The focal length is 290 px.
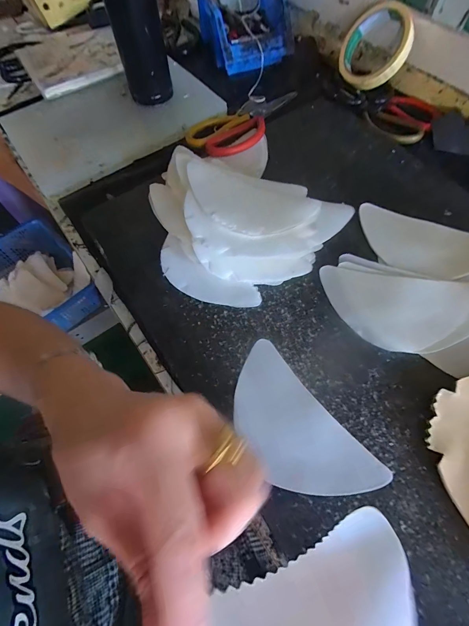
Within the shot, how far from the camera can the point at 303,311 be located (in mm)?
296

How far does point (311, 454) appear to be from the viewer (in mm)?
238

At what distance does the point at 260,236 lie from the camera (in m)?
0.294

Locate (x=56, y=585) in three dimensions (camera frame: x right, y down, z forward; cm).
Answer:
(-11.8, 18.1, 19.5)

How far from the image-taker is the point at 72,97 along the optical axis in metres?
0.478

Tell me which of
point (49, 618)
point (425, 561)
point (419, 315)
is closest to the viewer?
point (49, 618)

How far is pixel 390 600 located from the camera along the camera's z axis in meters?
0.140

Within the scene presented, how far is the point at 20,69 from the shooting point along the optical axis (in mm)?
532

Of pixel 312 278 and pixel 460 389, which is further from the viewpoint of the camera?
pixel 312 278

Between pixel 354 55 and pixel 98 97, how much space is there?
430 millimetres

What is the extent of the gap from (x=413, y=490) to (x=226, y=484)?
0.191 metres

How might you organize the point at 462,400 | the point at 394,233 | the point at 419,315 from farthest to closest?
the point at 394,233 → the point at 419,315 → the point at 462,400

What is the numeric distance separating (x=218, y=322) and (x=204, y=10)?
60.8cm

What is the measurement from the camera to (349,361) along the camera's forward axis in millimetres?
271

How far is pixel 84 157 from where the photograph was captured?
0.409 metres

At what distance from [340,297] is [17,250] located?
3.683 feet

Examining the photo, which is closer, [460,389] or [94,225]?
[460,389]

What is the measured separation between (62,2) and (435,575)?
100.6cm

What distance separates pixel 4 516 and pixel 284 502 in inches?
7.34

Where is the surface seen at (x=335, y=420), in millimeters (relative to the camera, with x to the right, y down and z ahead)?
(86, 91, 250)

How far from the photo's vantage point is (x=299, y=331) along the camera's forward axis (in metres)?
0.287

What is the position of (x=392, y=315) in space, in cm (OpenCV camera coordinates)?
(15.3, 0.3, 28.4)

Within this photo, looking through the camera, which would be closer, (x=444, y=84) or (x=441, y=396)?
(x=441, y=396)
